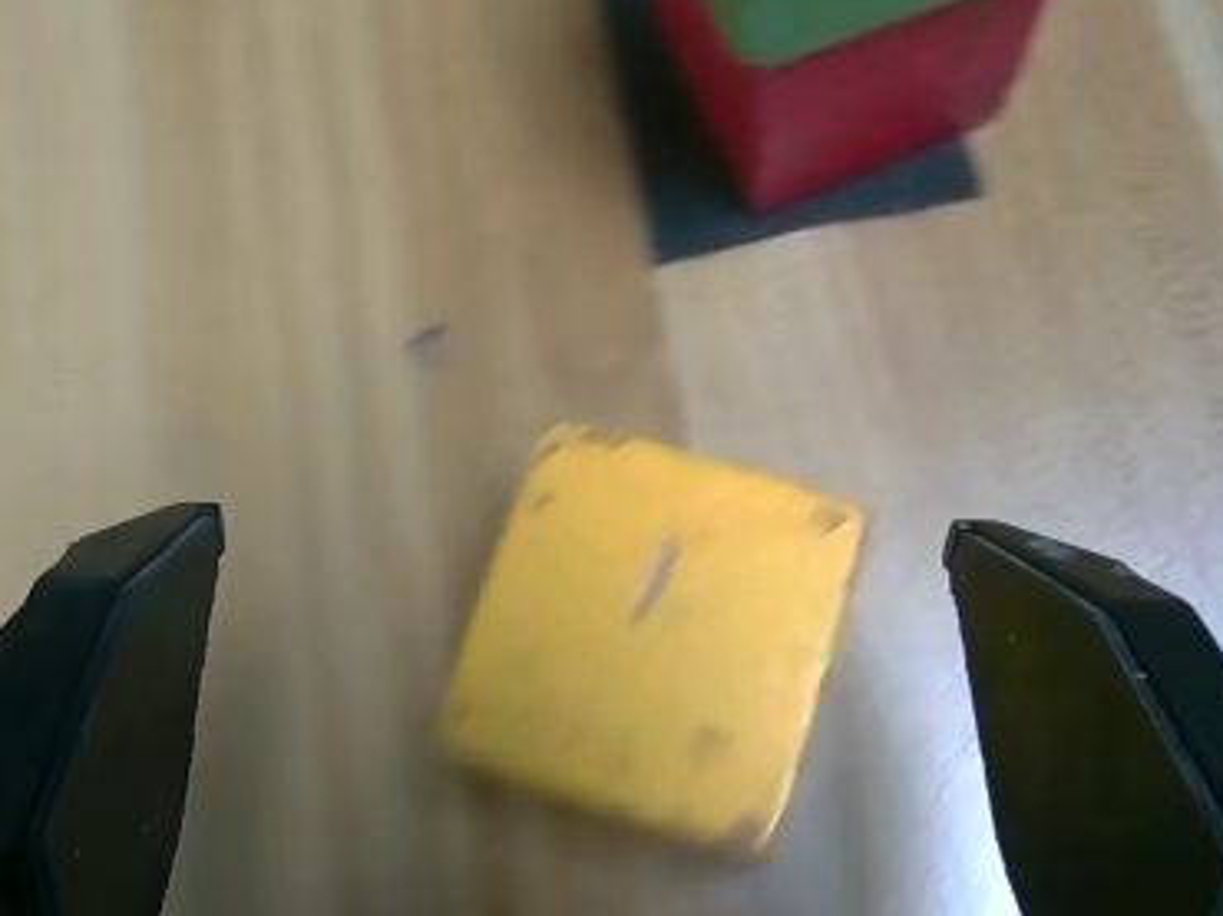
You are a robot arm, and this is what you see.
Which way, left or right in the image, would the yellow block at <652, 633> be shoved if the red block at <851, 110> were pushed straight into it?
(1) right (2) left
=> (2) left
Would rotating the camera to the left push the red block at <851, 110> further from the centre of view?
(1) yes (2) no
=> (1) yes
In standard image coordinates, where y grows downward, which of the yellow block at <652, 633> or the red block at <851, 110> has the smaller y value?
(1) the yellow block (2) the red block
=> (2) the red block
